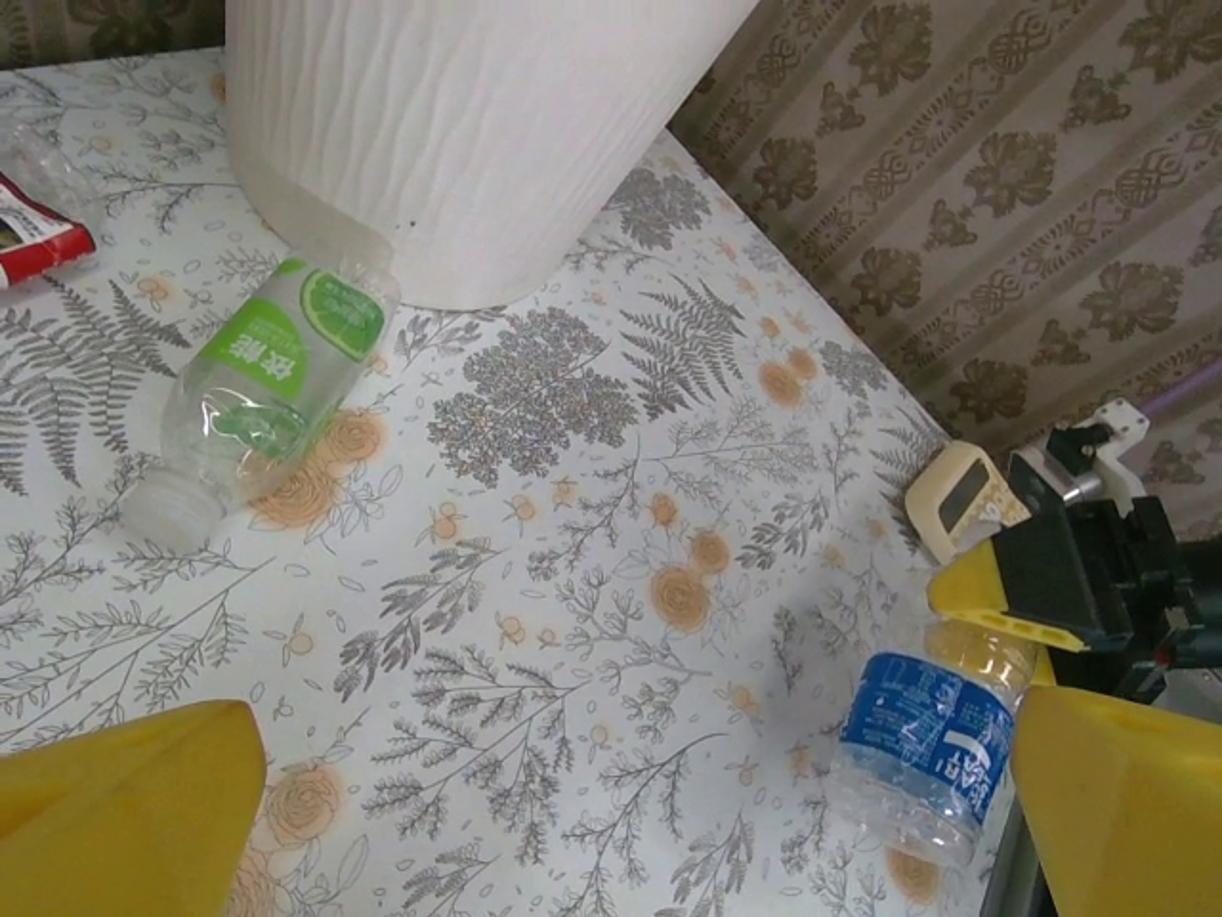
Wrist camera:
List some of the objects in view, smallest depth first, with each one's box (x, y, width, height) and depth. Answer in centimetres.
1. clear bottle green label: [202, 296, 107, 105], 32.0 cm
2. red plastic package: [0, 126, 101, 162], 33.6 cm
3. white trash bin: [225, 0, 533, 309], 34.0 cm
4. clear bottle green label: [302, 271, 84, 90], 34.7 cm

